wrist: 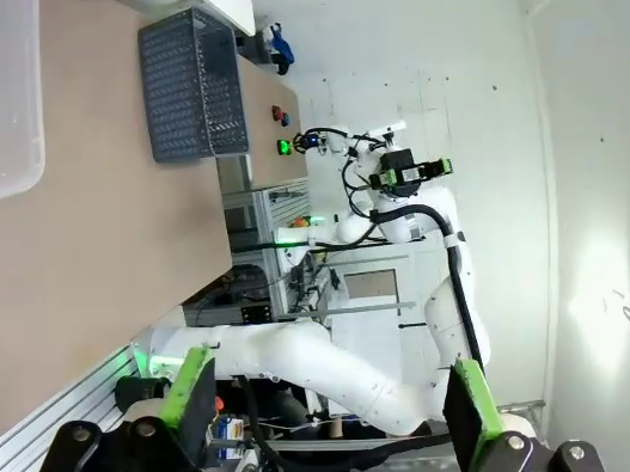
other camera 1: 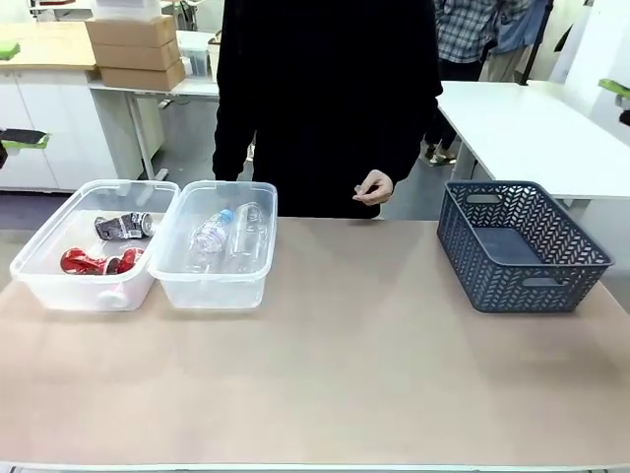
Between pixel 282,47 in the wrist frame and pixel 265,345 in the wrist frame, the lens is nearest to pixel 265,345 in the wrist frame.
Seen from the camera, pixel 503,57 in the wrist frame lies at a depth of 2.61 m.
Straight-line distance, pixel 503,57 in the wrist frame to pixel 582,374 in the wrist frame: 2.26 m.
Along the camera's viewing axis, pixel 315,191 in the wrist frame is 2.84 m out.
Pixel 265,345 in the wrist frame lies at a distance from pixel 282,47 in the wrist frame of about 2.26 m.
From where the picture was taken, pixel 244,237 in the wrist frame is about 2.25 m away.
